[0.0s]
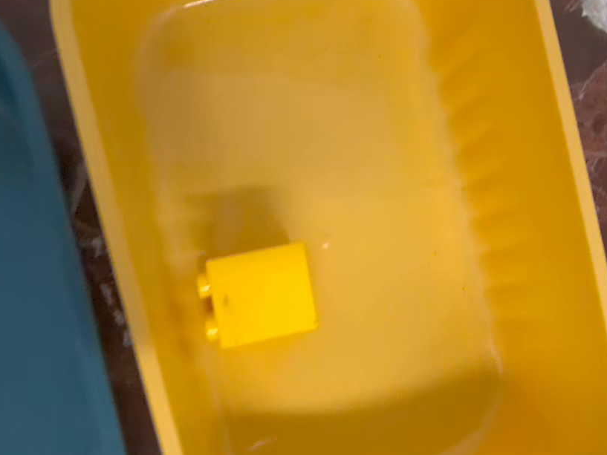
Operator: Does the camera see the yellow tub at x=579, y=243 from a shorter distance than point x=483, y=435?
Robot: yep
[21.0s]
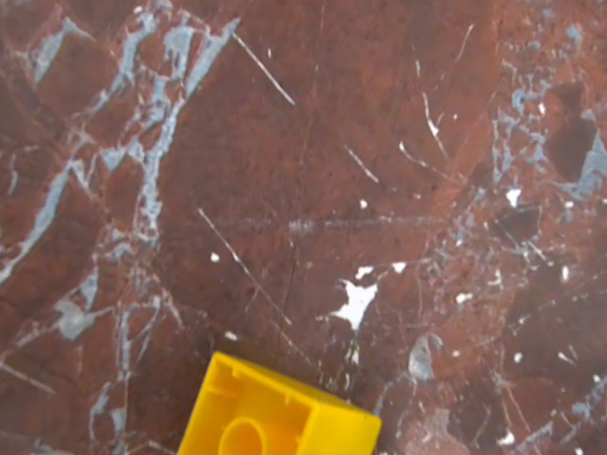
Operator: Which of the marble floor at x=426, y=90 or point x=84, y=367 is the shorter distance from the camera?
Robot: Point x=84, y=367 is nearer.
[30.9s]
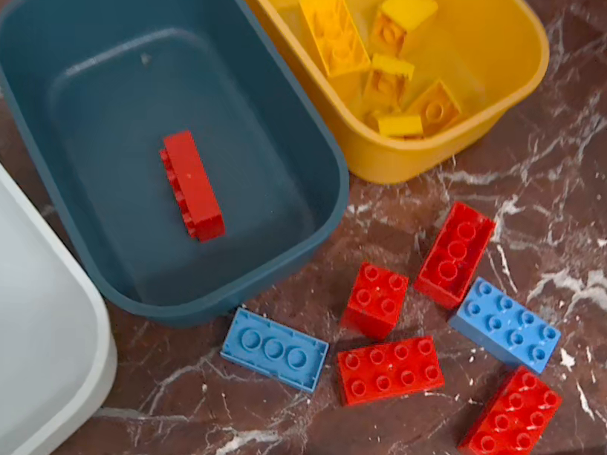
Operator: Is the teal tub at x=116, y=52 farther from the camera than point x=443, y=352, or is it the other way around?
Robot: the teal tub at x=116, y=52
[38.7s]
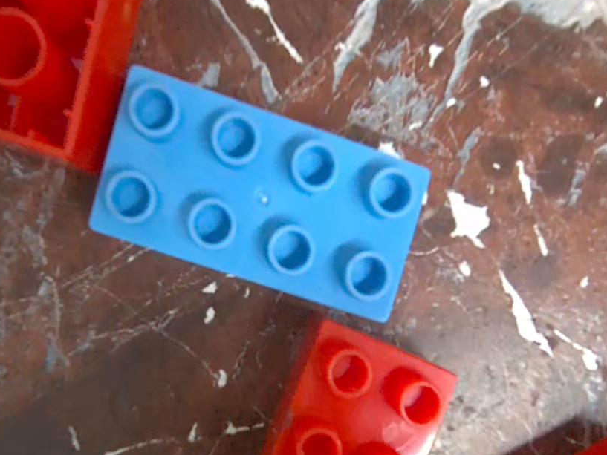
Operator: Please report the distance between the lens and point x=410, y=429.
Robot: Close to 10.2 centimetres.
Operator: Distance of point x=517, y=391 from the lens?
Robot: Estimated at 12.5 centimetres.
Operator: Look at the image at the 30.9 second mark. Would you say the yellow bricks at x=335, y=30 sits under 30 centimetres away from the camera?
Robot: nope
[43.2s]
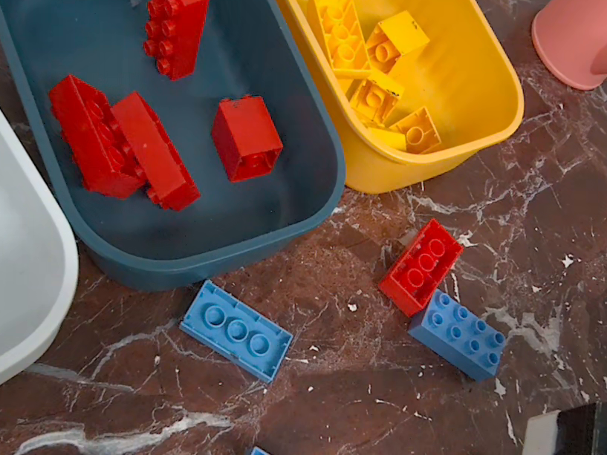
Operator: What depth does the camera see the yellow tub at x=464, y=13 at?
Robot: I'd say 42.9 centimetres.
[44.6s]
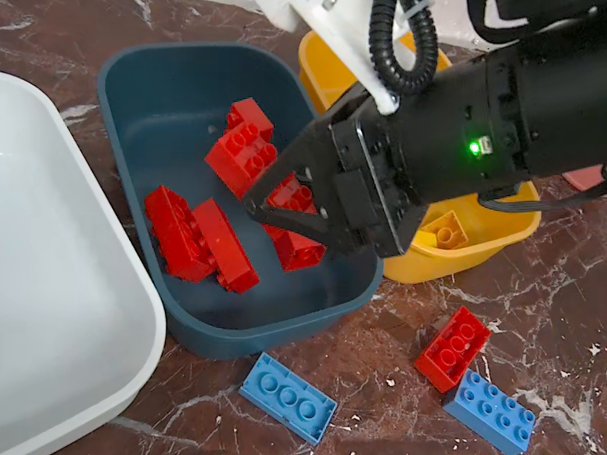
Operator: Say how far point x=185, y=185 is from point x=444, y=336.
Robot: About 24.4 centimetres.
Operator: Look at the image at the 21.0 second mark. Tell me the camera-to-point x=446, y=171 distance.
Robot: It's 13.8 centimetres away.
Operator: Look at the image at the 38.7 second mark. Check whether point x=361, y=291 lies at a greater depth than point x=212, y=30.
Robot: nope
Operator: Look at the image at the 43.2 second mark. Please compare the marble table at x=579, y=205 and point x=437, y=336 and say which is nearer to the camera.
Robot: Point x=437, y=336 is closer to the camera.
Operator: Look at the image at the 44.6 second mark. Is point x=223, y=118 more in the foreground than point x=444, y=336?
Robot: nope
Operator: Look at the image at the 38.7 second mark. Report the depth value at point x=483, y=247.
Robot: The depth is 12.7 centimetres.
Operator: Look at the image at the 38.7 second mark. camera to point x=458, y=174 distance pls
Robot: About 12.7 centimetres.
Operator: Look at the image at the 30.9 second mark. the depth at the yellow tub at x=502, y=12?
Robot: Roughly 39.3 centimetres from the viewpoint.
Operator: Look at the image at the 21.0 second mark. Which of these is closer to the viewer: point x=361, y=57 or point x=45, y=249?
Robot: It's point x=45, y=249.
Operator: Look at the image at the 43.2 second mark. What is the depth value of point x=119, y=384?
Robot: Estimated at 27.3 centimetres.
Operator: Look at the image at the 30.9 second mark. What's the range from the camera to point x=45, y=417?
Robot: Close to 29.1 centimetres.
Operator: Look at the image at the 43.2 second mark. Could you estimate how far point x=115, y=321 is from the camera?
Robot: Looks like 28.8 centimetres.
